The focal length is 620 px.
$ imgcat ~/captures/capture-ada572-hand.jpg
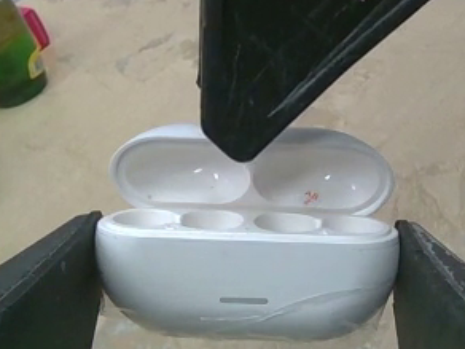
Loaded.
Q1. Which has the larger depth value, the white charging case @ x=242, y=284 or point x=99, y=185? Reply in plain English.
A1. Looks like point x=99, y=185.

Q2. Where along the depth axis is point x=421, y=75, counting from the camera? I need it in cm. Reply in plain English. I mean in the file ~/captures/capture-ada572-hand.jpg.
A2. That's 46.6 centimetres.

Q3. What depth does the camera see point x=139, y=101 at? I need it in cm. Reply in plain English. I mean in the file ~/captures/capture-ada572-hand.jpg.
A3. Estimated at 53.6 centimetres.

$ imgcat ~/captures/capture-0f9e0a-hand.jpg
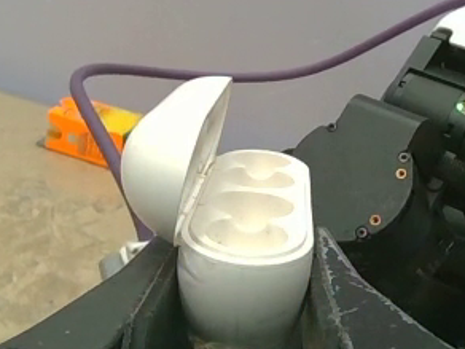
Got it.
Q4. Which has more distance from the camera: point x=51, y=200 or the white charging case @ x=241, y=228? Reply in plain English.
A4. It's point x=51, y=200.

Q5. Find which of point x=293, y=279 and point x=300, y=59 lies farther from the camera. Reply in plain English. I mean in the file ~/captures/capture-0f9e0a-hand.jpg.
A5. Point x=300, y=59 is the more distant one.

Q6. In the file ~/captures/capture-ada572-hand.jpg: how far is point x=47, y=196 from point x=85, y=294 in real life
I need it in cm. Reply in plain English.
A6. 35.2 centimetres

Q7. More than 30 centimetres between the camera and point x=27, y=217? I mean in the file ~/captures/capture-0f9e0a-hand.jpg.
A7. Yes.

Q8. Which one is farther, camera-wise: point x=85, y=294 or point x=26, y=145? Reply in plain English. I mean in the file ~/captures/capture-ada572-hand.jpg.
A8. My answer is point x=26, y=145.

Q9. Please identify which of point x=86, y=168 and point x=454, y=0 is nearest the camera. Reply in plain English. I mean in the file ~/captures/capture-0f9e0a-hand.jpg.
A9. Looks like point x=454, y=0.

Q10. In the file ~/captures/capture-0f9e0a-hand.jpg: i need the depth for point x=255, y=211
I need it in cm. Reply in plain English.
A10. Somewhere near 12.1 centimetres.

